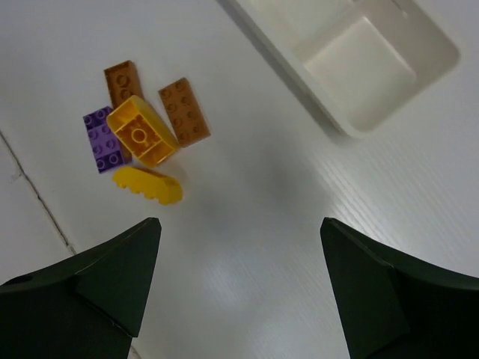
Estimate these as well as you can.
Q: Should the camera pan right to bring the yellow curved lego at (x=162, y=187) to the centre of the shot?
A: No
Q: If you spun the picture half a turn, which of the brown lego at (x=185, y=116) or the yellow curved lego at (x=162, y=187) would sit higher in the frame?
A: The yellow curved lego
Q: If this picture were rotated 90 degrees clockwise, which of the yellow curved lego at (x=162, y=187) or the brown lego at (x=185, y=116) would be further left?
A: The yellow curved lego
